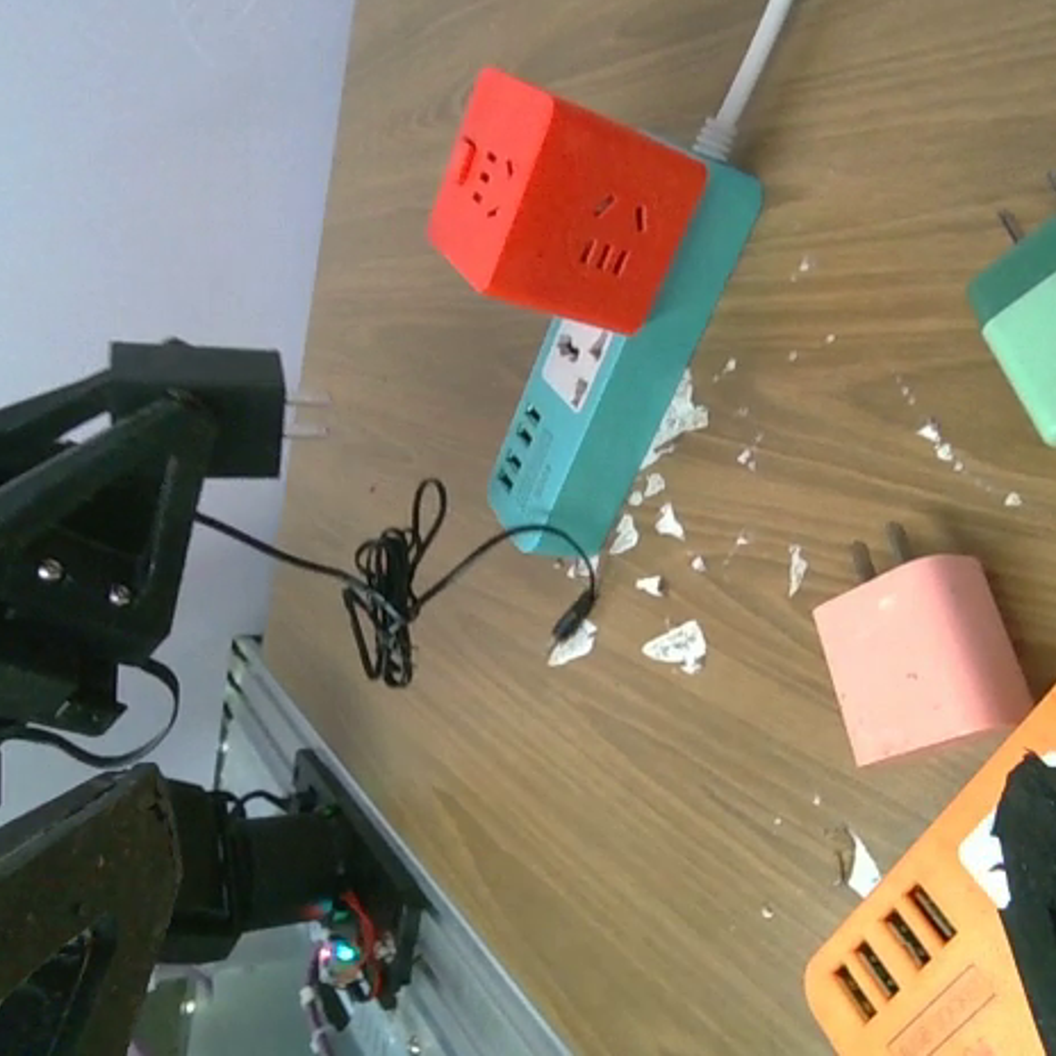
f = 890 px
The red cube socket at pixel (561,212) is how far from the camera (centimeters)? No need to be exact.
About 26 centimeters
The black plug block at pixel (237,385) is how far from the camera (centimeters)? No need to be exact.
About 26 centimeters
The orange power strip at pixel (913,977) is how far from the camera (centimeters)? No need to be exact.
About 20 centimeters
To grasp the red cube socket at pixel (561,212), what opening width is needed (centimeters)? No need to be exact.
About 8 centimeters
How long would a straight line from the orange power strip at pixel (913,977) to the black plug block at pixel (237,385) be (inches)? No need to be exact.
About 9 inches
